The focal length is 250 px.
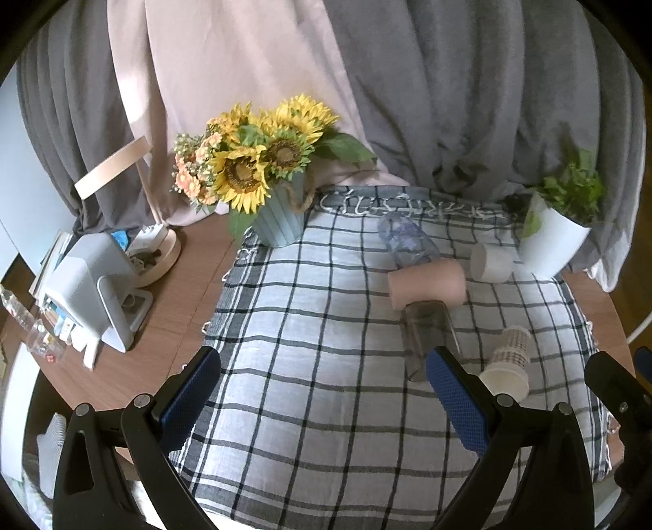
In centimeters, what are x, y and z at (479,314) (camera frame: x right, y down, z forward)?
(24.7, 5.9, 33.8)

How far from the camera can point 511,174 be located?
1.439 feet

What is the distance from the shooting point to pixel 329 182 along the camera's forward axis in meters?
0.525

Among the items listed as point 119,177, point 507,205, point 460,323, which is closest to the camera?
point 460,323

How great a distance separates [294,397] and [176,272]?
0.375 meters

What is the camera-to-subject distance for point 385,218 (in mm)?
502

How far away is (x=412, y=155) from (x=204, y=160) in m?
0.383

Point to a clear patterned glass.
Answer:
(405, 239)

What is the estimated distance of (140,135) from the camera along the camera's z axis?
401 millimetres

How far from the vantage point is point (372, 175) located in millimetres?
527

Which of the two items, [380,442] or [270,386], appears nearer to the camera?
[380,442]

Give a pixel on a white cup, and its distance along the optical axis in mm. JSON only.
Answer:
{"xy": [491, 263], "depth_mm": 335}

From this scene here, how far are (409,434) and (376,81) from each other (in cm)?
53.9

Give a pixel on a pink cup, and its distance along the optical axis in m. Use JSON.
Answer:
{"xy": [426, 283], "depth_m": 0.316}

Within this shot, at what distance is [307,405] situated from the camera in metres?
0.281

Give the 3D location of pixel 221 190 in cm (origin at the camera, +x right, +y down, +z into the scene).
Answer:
(-13.6, -11.4, 30.0)

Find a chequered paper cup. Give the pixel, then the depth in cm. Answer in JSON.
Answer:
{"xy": [509, 359], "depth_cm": 22.4}

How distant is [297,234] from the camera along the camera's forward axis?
48.5cm

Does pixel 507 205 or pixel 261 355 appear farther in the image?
pixel 507 205

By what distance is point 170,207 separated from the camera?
0.587 metres

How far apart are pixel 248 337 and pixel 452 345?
0.920 feet

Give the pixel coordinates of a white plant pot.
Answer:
(554, 243)

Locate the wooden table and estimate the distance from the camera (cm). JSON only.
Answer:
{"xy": [171, 310], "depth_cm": 40.8}
